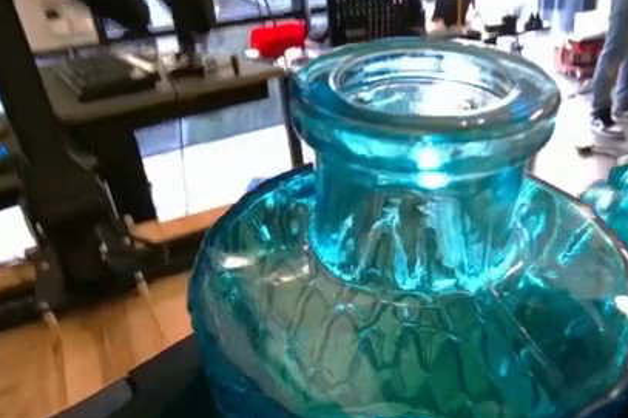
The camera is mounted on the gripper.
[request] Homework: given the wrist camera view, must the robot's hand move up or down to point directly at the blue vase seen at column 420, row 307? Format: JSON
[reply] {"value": "up"}
